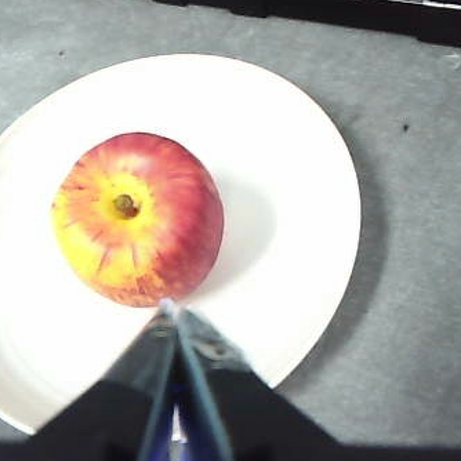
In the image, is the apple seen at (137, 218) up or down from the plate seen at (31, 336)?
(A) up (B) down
A
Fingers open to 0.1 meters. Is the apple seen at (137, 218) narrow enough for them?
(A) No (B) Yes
B
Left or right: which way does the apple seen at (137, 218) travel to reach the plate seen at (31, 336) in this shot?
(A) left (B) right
A
